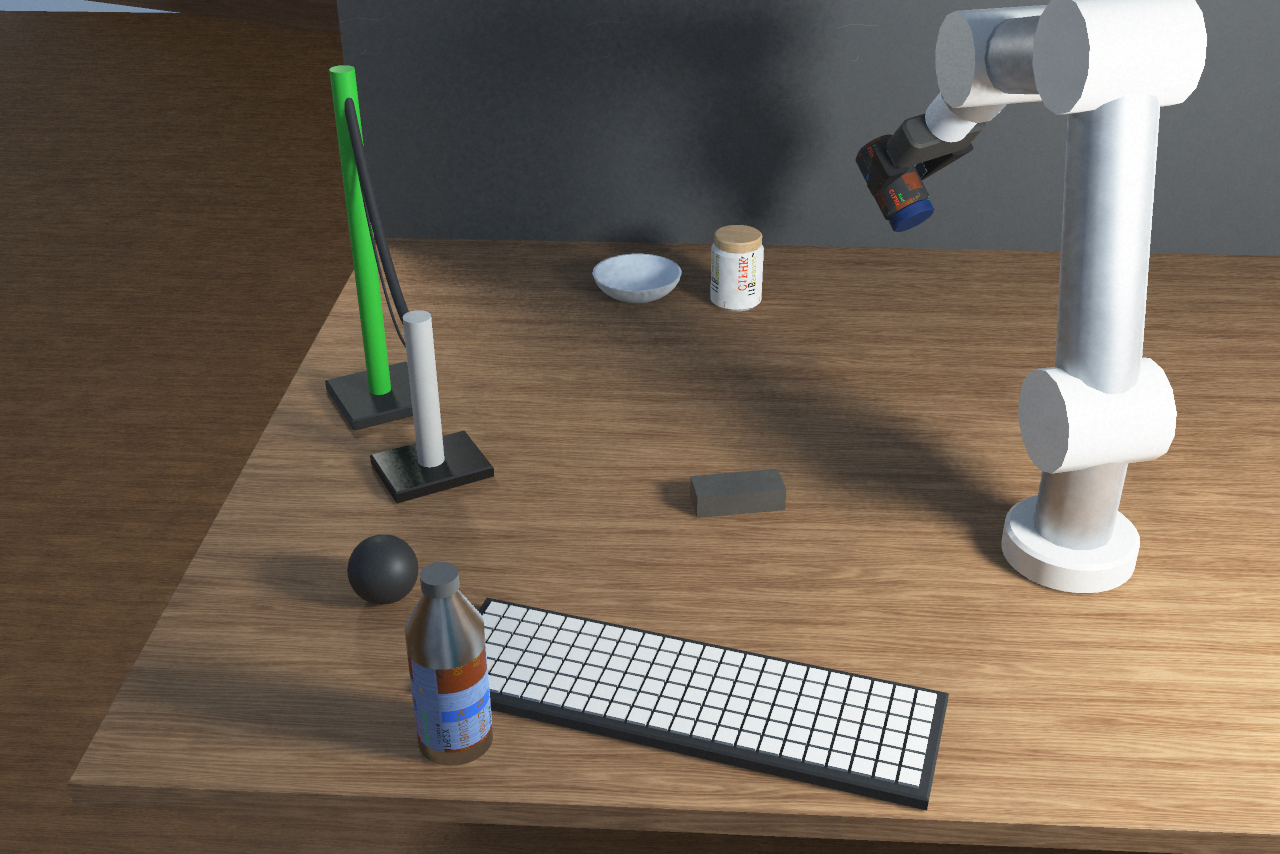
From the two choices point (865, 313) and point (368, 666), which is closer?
point (368, 666)

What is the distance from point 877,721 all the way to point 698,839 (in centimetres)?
88.9

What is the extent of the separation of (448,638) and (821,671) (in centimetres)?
34.1

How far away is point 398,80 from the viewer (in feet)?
6.306

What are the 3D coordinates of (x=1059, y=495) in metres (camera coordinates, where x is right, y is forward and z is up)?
(0.400, 1.302, -0.065)

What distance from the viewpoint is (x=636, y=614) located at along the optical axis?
1294 mm

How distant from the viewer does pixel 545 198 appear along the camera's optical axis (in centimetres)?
200.2

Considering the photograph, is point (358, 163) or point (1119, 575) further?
point (358, 163)

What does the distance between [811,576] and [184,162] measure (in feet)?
11.429

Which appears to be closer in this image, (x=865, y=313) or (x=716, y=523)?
(x=716, y=523)

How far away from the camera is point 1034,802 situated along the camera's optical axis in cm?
109.2

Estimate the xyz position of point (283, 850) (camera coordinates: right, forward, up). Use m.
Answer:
(-0.507, 1.944, -0.602)

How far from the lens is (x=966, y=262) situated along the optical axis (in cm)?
196.6

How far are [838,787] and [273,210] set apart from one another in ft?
10.598

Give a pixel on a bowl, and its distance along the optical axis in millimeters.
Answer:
[637,277], 1910 millimeters

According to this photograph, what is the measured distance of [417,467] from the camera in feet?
4.873

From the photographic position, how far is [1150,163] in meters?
1.179

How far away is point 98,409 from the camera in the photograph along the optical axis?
9.819 feet

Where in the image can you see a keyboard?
[715,702]
